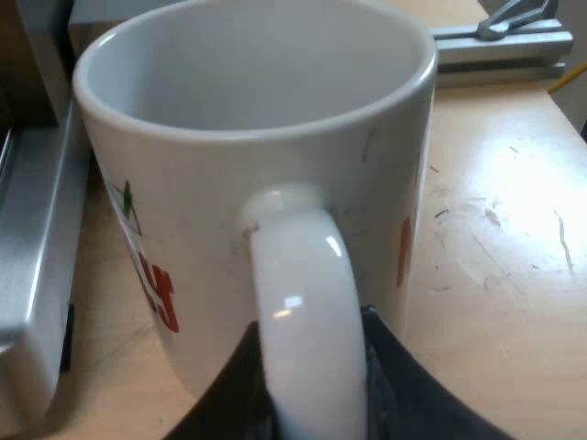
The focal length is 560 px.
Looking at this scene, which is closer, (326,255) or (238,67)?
(326,255)

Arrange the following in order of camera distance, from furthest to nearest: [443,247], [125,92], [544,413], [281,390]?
[443,247] → [544,413] → [125,92] → [281,390]

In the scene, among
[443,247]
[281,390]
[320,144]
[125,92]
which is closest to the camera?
[281,390]

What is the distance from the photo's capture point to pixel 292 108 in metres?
0.174

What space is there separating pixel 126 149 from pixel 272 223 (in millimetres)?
37

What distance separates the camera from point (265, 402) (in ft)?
0.265

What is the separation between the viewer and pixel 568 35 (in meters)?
0.392

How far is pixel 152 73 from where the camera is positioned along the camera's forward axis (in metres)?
0.155

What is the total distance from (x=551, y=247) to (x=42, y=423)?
10.01 inches

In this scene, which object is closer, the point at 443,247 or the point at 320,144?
the point at 320,144

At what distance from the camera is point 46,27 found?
0.278m

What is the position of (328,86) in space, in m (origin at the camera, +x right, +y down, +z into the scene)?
(0.008, -0.043, 0.167)

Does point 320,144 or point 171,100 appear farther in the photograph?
point 171,100

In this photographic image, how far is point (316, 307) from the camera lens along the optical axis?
87 millimetres

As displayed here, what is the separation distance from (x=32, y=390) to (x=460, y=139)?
0.908 ft

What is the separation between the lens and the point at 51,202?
0.245 m

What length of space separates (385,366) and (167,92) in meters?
0.110

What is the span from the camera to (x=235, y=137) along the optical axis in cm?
10.3

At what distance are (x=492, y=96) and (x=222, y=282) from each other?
1.063 ft

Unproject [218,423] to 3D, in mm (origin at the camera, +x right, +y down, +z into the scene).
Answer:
(-11, 25, 72)

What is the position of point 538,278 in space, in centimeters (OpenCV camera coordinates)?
(11.7, 2.4, 28.0)

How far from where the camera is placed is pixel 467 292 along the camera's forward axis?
0.274 metres

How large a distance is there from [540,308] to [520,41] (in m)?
0.207
